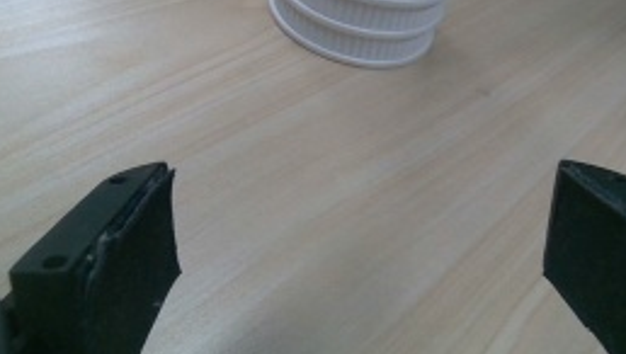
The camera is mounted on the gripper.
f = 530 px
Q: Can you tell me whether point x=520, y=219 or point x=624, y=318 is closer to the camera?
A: point x=624, y=318
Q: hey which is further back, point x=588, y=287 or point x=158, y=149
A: point x=158, y=149
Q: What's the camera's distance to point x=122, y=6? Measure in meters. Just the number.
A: 0.218
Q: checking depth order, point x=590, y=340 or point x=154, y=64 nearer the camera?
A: point x=590, y=340
